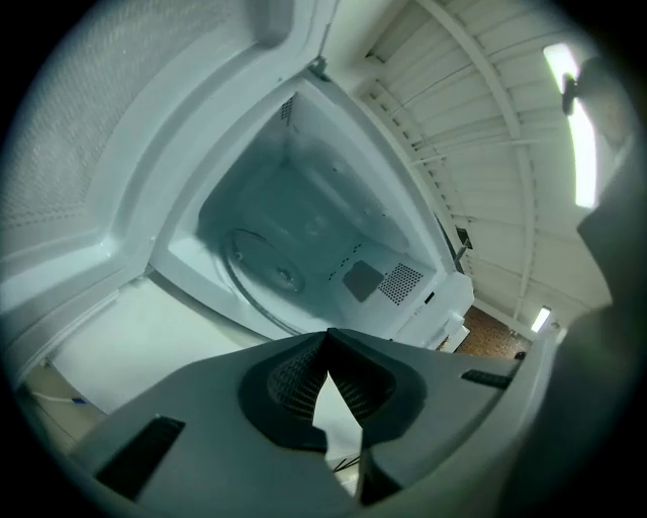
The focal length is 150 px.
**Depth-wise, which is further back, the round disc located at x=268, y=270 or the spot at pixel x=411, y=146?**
spot at pixel x=411, y=146

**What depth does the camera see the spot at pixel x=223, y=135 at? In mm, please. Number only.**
79

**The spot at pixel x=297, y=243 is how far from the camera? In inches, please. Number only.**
15.6

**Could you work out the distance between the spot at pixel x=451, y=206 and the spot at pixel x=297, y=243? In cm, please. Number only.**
331.9

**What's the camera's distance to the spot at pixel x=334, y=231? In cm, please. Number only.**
41.0

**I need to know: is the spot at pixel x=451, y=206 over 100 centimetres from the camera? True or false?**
true

